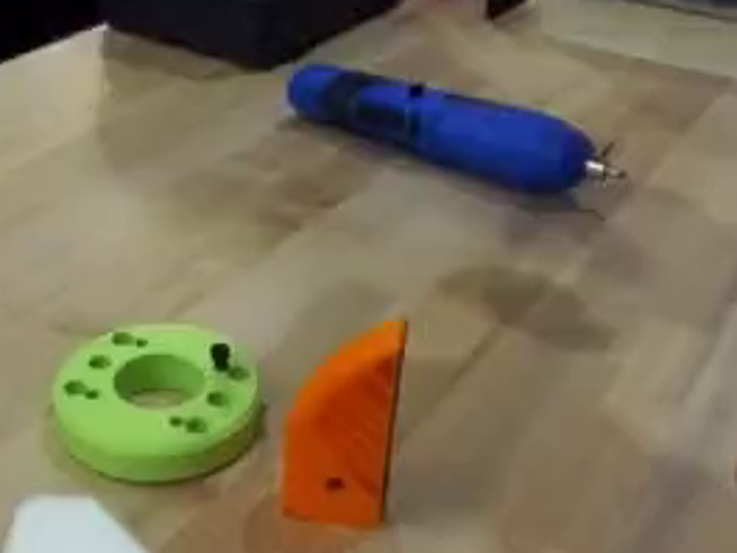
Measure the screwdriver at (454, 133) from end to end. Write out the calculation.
Physical size ≈ 21.6 cm
Edge pixels: (286, 95), (609, 169)
Apparent size = √((609 − 286)² + (169 − 95)²) = 331 px
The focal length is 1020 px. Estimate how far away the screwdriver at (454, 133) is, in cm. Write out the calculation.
Depth = focal length × physical size / apparent size = 1020 × 21.6 / 331 = 66.6 cm
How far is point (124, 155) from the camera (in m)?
0.653
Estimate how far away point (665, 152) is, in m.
0.688
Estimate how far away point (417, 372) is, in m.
0.481
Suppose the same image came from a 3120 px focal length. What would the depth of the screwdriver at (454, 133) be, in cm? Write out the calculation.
Depth = focal length × physical size / apparent size = 3120 × 21.6 / 331 = 203.6 cm
